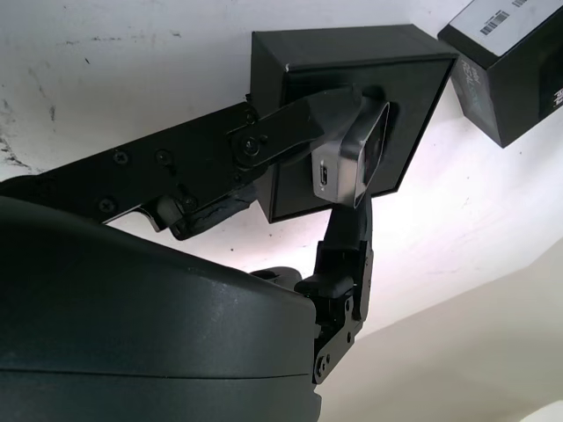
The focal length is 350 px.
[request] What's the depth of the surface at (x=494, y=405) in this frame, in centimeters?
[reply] Around 81.9 cm.
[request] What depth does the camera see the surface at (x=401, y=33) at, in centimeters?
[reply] Maybe 16.0 cm.
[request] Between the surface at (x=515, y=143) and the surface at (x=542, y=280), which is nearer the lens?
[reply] The surface at (x=515, y=143) is nearer.
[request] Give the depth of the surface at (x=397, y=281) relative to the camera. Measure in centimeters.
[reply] I'd say 47.6 cm.
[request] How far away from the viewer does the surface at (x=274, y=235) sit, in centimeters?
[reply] 26.4 cm or so.
